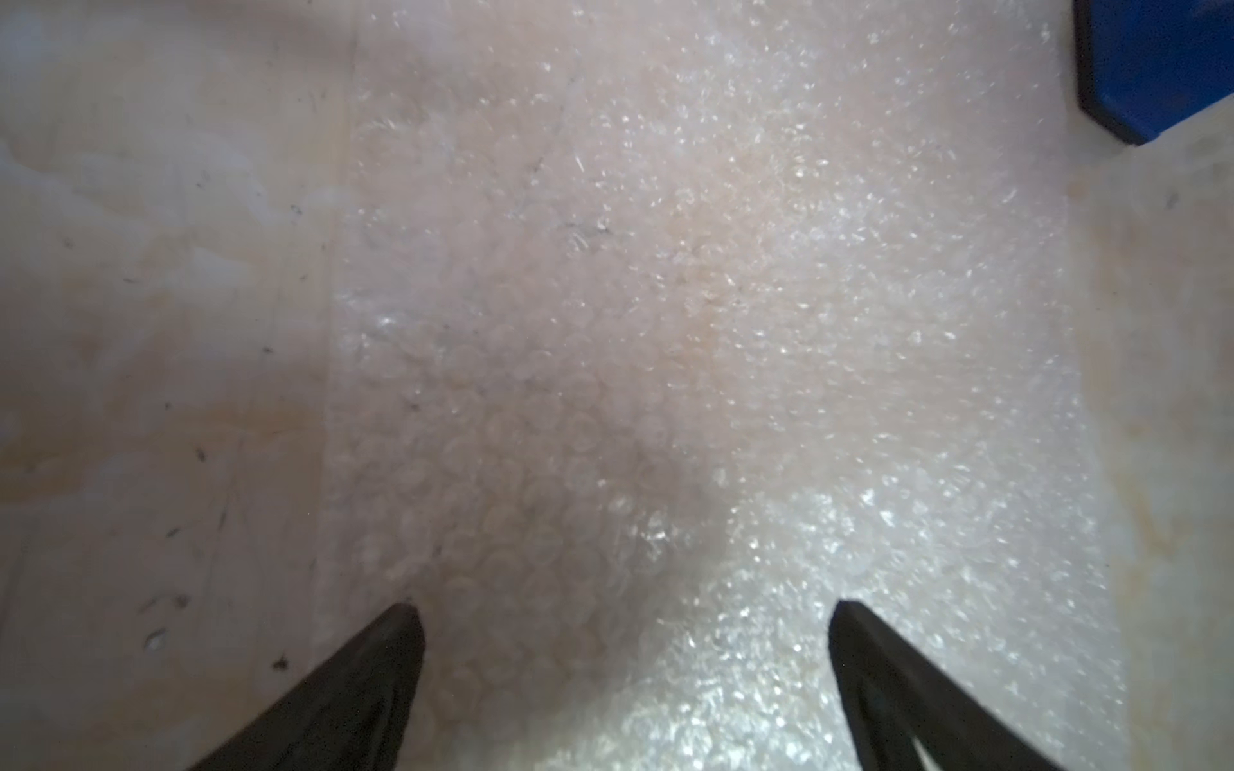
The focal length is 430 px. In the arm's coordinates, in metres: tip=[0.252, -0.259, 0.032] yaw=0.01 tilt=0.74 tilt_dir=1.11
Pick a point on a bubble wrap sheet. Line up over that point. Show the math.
Bubble wrap sheet: at (704, 383)
Spot straight below the gripper: (593, 600)
Error right in the image ≈ 0.036 m
Error up in the image ≈ 0.056 m
Image right, in the arm's axes = (cos(yaw), sin(yaw)) = (cos(0.01), sin(0.01)) = (1.000, 0.010)
Image up, in the arm's axes = (-sin(yaw), cos(yaw)) = (-0.010, 1.000)
Move = error right * image right + error up * image up = 0.036 * (1.000, 0.010) + 0.056 * (-0.010, 1.000) = (0.035, 0.056) m
Goal = tip + move = (0.252, -0.259) + (0.035, 0.056) = (0.287, -0.203) m
Distance to move = sqrt(0.035^2 + 0.056^2) = 0.066 m
Lined up before moving (within 0.02 m)? 0.066 >= 0.02, so no
